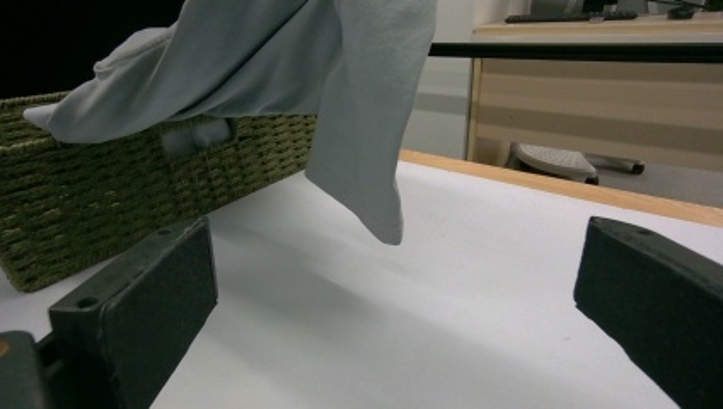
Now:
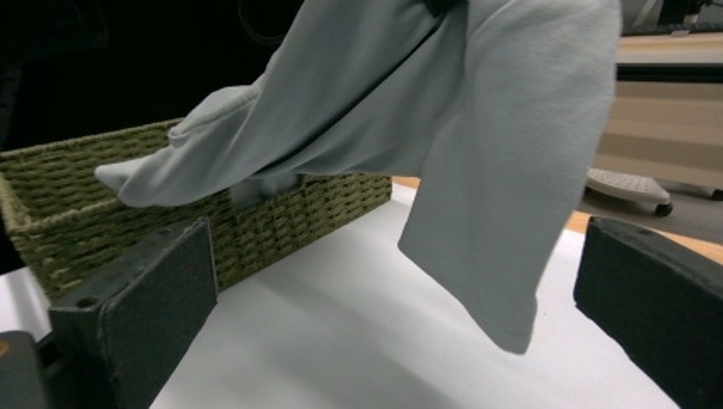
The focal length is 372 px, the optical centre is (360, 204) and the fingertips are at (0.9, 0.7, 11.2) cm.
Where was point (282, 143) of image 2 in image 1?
[201, 79]
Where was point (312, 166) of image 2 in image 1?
[233, 104]
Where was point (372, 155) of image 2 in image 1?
[282, 95]
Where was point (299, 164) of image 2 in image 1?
[219, 102]
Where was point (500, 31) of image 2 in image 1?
out of view
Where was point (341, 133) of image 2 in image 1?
[253, 71]
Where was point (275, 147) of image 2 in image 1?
[194, 82]
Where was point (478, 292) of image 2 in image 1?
[363, 199]
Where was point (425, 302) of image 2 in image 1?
[341, 234]
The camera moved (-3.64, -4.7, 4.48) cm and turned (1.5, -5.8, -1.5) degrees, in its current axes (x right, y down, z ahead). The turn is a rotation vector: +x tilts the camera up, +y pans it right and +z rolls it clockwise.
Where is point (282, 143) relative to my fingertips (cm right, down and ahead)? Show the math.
Match in image 1: (201, 79)
Lens distortion: small
Without the rotation = (201, 79) rotated by (-1.5, 5.8, 1.5) degrees = (248, 91)
Parallax in y = 91 - 143 = -52 px
Pixels from centre = 91 - 204 = -113 px
Depth = (focal length · move down - pixels from centre · move ahead) / parallax = (372 · (-4.7) - (-113) · 4.48) / (-52) = (-1748.4 - (-506.24)) / (-52) = -1242.16 / (-52) = 23.9 cm
Right of the camera = (x - centre x) · depth / focal length = (282 - 360) · 23.9 / 372 = -5.0 cm
Down from the camera = (y - centre y) · depth / focal length = (143 - 204) · 23.9 / 372 = -3.9 cm
From the fingertips = (right, down, depth) - fingertips = (-5.0, -3.9, 23.9) - (0.9, 0.7, 11.2) = (-5.9, -4.6, 12.7) cm
Would closing now pinch that exact spot? no
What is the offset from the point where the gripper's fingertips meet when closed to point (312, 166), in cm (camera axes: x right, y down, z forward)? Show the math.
Match in image 1: (233, 104)
Lens distortion: small
Without the rotation = (233, 104) rotated by (-1.5, 5.8, 1.5) degrees = (277, 114)
Parallax in y = 114 - 166 = -52 px
Pixels from centre = 114 - 204 = -90 px
Depth = (focal length · move down - pixels from centre · move ahead) / parallax = (372 · (-4.7) - (-90) · 4.48) / (-52) = (-1748.4 - (-403.2)) / (-52) = -1345.2 / (-52) = 25.9 cm
Right of the camera = (x - centre x) · depth / focal length = (312 - 360) · 25.9 / 372 = -3.3 cm
Down from the camera = (y - centre y) · depth / focal length = (166 - 204) · 25.9 / 372 = -2.6 cm
From the fingertips = (right, down, depth) - fingertips = (-3.3, -2.6, 25.9) - (0.9, 0.7, 11.2) = (-4.2, -3.3, 14.7) cm
Would closing now pinch that exact spot? no
